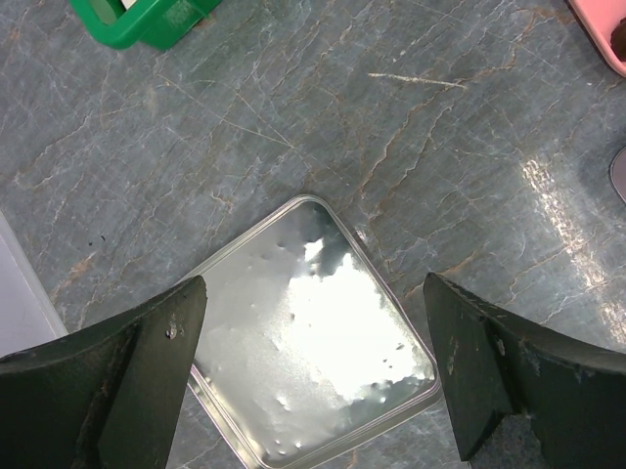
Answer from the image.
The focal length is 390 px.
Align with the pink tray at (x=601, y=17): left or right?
right

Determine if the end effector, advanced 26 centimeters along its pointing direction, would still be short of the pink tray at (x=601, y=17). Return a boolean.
false

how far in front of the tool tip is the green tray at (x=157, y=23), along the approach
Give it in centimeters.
19.8 centimeters

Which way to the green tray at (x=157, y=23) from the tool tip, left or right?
left

